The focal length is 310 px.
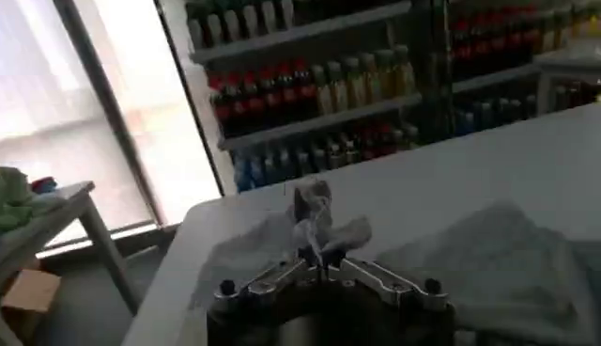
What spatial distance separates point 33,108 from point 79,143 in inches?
11.58

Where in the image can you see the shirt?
(315, 218)

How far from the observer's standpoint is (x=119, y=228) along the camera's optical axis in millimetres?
2132

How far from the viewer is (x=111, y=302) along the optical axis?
1712 mm

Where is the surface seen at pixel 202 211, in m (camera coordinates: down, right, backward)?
(0.061, -0.178, -0.557)

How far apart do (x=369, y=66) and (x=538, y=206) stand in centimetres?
103.7

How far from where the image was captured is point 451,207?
1.306 feet

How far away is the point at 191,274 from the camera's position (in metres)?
0.39

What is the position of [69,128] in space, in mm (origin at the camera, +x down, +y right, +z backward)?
(-293, -1396, -1852)

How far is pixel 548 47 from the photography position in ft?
4.33

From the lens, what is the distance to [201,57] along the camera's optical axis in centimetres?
120.4

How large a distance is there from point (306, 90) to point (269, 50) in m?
0.39

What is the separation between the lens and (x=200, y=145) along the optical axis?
192.8cm

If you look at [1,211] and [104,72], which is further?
[104,72]

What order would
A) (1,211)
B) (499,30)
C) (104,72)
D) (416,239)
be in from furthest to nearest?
(104,72) > (499,30) > (1,211) > (416,239)

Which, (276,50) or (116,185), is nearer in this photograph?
(276,50)

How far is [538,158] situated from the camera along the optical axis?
1.520 feet

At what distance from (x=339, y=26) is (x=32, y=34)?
1.67 meters
